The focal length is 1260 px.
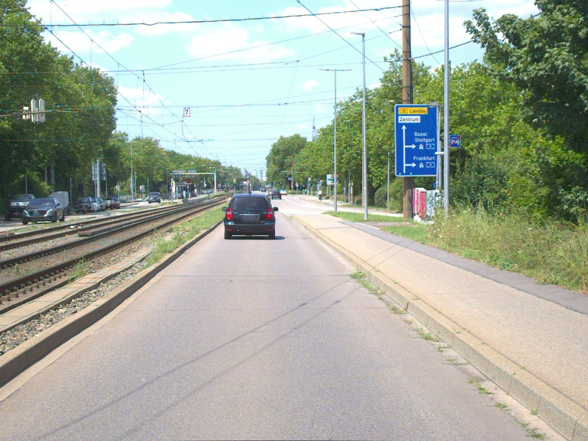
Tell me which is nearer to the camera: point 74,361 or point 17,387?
point 17,387

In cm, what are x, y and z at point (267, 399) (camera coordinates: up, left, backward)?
(-137, 20, -972)

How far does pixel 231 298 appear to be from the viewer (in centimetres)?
1898

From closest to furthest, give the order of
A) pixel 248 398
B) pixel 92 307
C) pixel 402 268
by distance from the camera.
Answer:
pixel 248 398, pixel 92 307, pixel 402 268

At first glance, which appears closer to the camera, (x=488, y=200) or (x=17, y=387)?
(x=17, y=387)

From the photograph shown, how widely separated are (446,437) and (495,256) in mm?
16165

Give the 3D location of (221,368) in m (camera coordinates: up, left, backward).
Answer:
(-1.31, 0.65, -11.28)

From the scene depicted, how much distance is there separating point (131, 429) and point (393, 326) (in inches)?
271

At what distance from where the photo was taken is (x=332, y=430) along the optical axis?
8.42 m

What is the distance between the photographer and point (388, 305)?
58.6ft

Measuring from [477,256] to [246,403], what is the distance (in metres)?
16.6

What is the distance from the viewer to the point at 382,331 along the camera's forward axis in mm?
14491

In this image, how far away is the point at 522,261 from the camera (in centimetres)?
2158

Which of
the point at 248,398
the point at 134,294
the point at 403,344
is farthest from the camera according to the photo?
the point at 134,294

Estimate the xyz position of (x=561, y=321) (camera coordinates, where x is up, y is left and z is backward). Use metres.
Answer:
(-1.08, -2.89, -13.68)

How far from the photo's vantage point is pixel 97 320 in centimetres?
1498

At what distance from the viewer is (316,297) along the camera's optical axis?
19065mm

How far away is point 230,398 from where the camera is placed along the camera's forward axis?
9.72 meters

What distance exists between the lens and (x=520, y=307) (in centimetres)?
1535

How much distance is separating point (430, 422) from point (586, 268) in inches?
359

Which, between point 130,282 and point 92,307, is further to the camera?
point 130,282

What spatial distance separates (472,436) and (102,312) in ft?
26.0

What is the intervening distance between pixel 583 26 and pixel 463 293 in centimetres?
444
